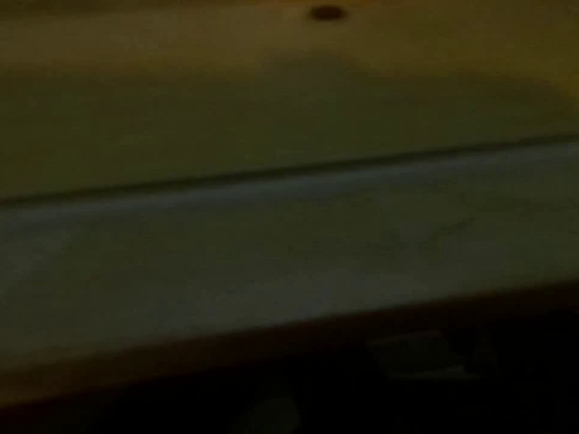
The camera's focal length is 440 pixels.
viewer distance to the spot at pixel [115, 312]: 63mm.
distance from camera to the spot at pixel [455, 169]: 80mm.
measured distance the spot at pixel [455, 169] to the spot at pixel [115, 312]: 62mm.
the spot at pixel [429, 208] to the spot at pixel [165, 161] straight line: 48mm.
depth separation the spot at pixel [88, 334] to the spot at pixel [165, 161]: 21mm.
distance camera to the spot at pixel [78, 341]: 61mm.
the spot at pixel [429, 208] distance from lens: 76mm.
distance from camera to the spot at pixel [158, 267]: 67mm.
